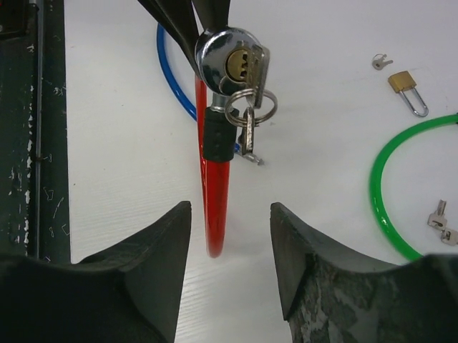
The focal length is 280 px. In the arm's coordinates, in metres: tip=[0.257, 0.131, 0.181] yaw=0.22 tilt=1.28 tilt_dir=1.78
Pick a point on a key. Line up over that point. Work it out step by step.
Key: at (436, 221)
Going straight down, the gripper lands at: (226, 254)
Error right in the image ≈ 0.249 m
Error up in the image ≈ 0.038 m
Image right, in the arm's axes = (cos(yaw), sin(yaw)) = (cos(0.22), sin(0.22)) = (0.976, 0.218)
Image up, in the arm's axes = (-sin(yaw), cos(yaw)) = (-0.218, 0.976)
Move = error right · image right + error up · image up = 0.249 · (0.976, 0.218) + 0.038 · (-0.218, 0.976) = (0.235, 0.091) m
New position = tip + move = (0.257, 0.131) + (0.235, 0.091) = (0.492, 0.222) m
Distance to move = √(0.235² + 0.091²) = 0.252 m
Lined up before the move (within 0.02 m)? 0.252 ≥ 0.02, so no
